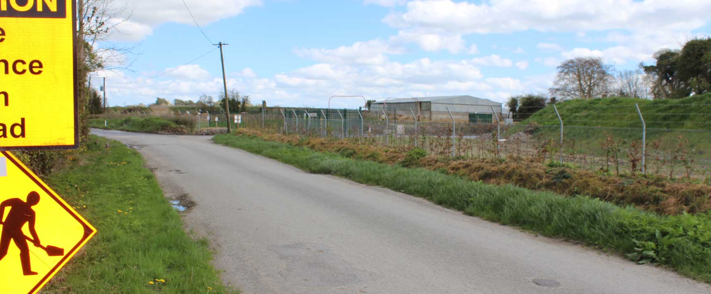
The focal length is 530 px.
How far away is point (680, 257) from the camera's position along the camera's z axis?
248 inches

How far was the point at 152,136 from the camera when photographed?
38077 millimetres

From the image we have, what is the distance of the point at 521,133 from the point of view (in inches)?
1111

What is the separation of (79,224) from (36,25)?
4.31 feet

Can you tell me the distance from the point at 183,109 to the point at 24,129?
77.9 meters

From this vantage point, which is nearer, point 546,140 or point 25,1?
point 25,1

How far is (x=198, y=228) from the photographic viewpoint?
8195mm

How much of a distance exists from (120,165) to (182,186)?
3.59 m

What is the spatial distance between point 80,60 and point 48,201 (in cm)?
1069

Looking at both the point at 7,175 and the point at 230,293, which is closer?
the point at 7,175

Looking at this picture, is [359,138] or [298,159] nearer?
[298,159]

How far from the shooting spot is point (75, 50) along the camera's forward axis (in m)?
3.52

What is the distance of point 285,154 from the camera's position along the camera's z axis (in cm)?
2028

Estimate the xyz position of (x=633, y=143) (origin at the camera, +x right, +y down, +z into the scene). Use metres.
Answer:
(5.64, -0.07, 10.79)

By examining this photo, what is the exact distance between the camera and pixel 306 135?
26765mm

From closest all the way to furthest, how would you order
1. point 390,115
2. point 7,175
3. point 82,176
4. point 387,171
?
point 7,175, point 82,176, point 387,171, point 390,115

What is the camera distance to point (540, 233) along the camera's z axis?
808 centimetres

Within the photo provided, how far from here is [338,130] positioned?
2762 centimetres

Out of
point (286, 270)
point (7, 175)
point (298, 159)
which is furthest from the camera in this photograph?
point (298, 159)

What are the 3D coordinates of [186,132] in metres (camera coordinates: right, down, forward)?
(-14.27, -1.24, 44.98)

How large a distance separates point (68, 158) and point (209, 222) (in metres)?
6.68

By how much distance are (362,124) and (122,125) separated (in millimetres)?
40806

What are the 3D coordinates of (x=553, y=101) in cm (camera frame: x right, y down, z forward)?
(1712, -396, 4590)
